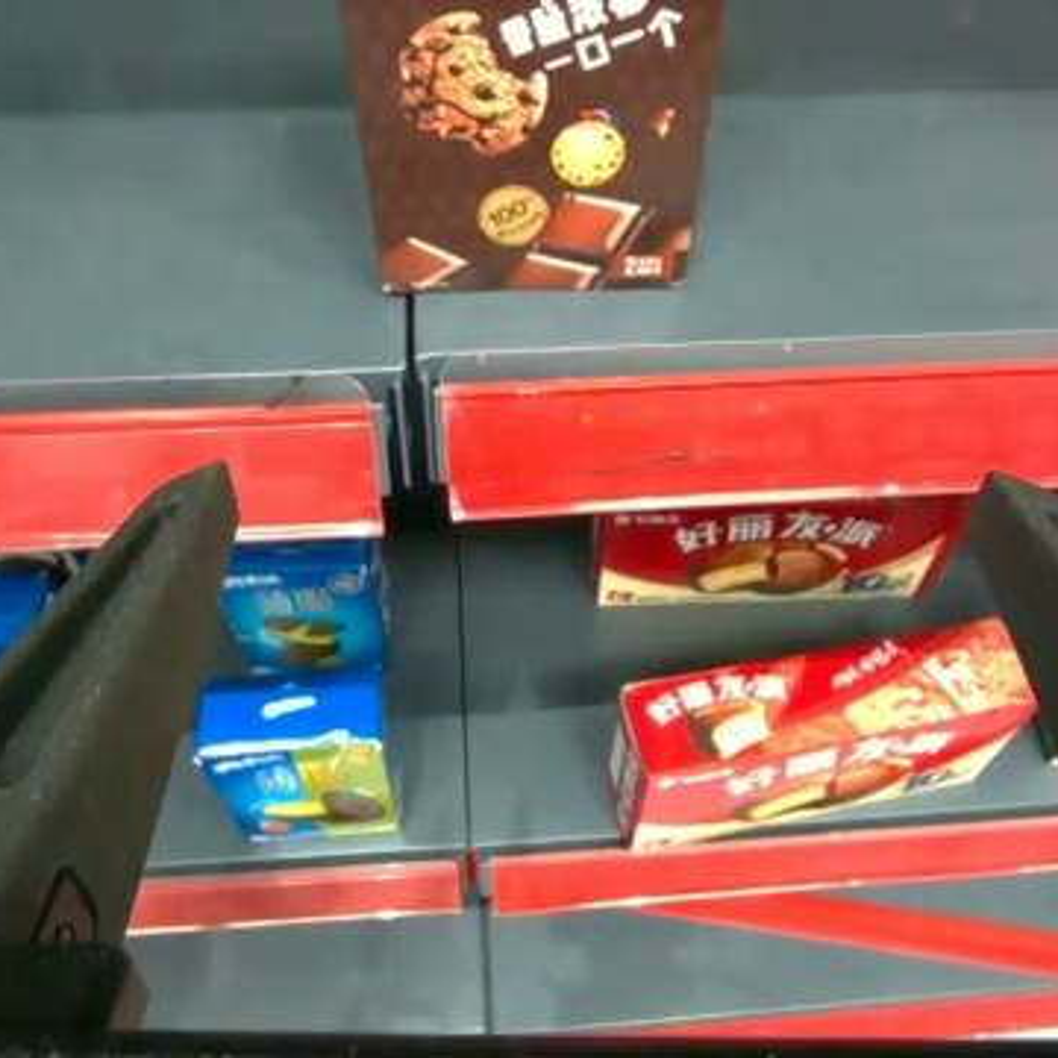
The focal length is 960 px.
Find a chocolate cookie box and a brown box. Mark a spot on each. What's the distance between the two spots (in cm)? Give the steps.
Chocolate cookie box: at (759, 745), depth ≈ 55.7 cm
Brown box: at (530, 98), depth ≈ 25.2 cm
Offset across the image ≈ 27.2 cm
Depth offset = 55.7 - 25.2 = 30.5 cm
Total distance = sqrt(offset across the image^2 + depth offset^2) = sqrt(27.2^2 + 30.5^2) = 40.9 cm
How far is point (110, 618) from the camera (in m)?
0.095
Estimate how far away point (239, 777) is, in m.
0.533
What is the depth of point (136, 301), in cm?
29.2
